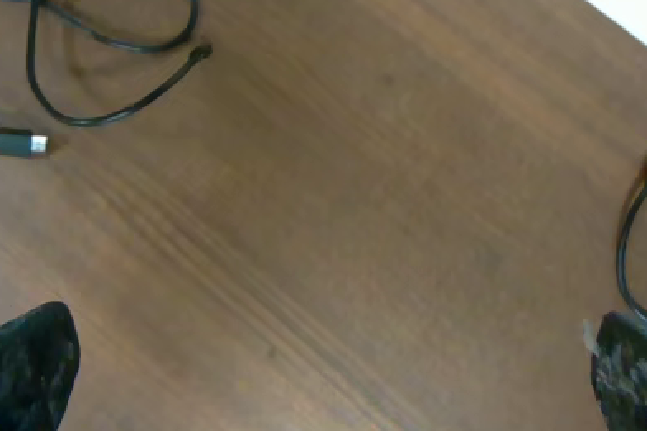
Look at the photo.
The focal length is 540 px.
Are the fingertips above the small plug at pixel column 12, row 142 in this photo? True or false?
false
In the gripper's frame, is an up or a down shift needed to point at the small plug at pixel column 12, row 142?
down
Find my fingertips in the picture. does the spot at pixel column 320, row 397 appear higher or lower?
lower
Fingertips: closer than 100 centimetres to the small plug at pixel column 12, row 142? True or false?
true
